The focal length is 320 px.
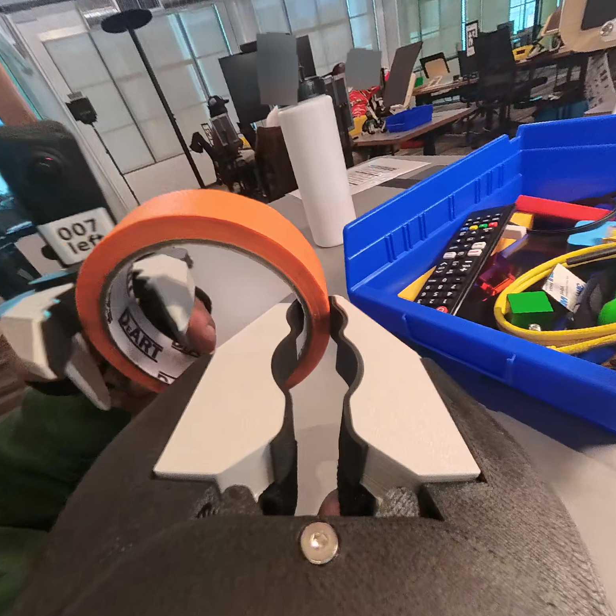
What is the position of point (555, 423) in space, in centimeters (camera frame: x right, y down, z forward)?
(15.0, 7.1, 18.3)

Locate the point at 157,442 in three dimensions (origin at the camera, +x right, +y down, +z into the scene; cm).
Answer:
(-3.2, 3.0, 6.9)

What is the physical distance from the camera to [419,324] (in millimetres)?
223

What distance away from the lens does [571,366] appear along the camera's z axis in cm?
15.4

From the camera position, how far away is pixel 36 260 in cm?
338.9

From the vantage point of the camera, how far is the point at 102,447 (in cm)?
26.8

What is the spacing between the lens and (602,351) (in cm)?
20.1

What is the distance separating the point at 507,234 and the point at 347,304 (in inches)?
11.37

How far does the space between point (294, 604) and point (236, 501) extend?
0.78 inches

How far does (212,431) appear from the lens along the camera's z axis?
7.2 cm

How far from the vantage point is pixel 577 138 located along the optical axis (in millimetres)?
325

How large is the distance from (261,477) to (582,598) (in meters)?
0.06

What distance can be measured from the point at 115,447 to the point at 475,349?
0.19 meters

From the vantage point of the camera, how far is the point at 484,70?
3.43 meters

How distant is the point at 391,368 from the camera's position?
0.294 ft

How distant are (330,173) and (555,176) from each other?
262 mm

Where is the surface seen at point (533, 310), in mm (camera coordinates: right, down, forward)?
(163, 3, 223)

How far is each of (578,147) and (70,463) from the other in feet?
1.84
